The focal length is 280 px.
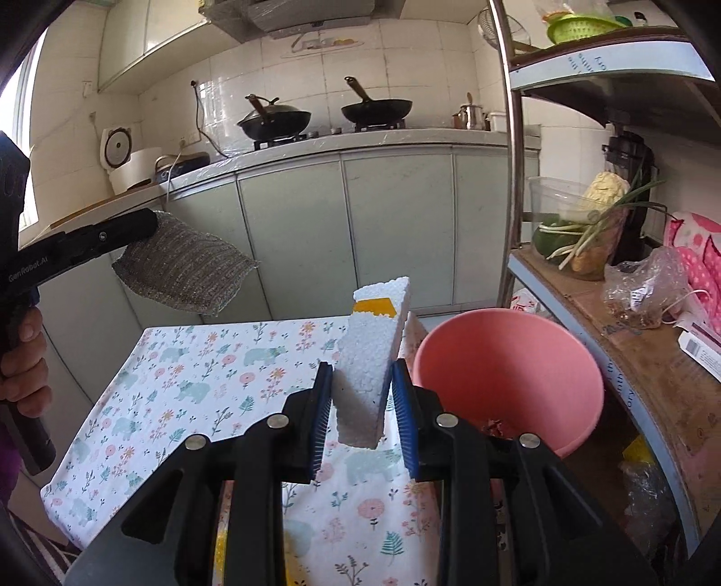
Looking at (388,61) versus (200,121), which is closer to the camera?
(388,61)

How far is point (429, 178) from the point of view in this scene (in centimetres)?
90.5

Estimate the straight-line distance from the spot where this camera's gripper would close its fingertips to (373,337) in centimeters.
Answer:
1.8

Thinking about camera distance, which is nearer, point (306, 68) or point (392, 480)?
point (392, 480)

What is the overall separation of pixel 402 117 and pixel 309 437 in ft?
4.107

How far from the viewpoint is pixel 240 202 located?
0.938 m

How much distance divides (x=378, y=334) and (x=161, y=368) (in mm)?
428

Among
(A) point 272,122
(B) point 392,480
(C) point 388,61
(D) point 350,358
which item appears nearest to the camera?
(D) point 350,358

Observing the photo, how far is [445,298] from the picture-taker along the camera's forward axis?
1.159 metres

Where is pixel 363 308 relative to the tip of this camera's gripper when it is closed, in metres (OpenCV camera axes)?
(0.000, -0.030, 0.023)

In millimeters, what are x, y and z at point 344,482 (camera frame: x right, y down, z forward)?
(-16, 170, 213)

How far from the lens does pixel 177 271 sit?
15.2 cm

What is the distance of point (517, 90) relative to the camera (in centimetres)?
36.0

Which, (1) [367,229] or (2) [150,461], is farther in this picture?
(1) [367,229]

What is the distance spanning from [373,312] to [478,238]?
100.7 centimetres

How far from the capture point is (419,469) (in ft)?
0.219

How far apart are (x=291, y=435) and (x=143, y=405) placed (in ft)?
1.287

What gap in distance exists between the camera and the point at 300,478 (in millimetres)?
66

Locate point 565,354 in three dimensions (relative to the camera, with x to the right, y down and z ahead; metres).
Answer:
(0.265, 0.074, 0.285)

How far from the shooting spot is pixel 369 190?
36.58 inches

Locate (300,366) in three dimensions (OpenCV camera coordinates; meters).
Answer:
(-0.083, 0.093, 0.360)

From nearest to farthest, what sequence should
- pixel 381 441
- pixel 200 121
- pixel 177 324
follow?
pixel 381 441 → pixel 177 324 → pixel 200 121

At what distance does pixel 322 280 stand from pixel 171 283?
0.962 metres

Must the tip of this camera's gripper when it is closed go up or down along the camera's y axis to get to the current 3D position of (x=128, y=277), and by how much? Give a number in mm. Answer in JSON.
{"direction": "up", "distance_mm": 49}

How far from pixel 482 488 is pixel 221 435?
1.018 feet

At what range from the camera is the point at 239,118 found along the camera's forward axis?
1.219 m

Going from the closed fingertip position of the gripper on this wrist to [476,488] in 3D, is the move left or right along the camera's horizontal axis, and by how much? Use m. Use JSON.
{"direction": "right", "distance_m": 0.027}
